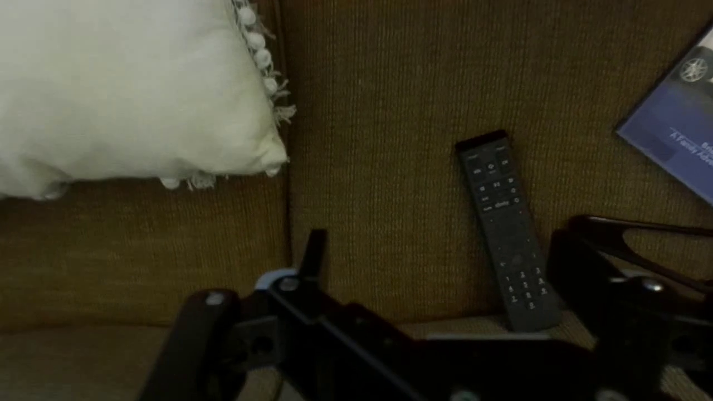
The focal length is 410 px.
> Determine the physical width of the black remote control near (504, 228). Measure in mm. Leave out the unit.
45
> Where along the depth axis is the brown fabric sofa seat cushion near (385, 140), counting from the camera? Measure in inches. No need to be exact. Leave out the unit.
15
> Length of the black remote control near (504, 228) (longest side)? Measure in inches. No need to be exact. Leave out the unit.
7
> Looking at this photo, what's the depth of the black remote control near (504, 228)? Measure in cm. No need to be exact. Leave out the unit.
36
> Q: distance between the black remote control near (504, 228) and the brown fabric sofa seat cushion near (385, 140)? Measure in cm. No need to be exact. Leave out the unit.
13
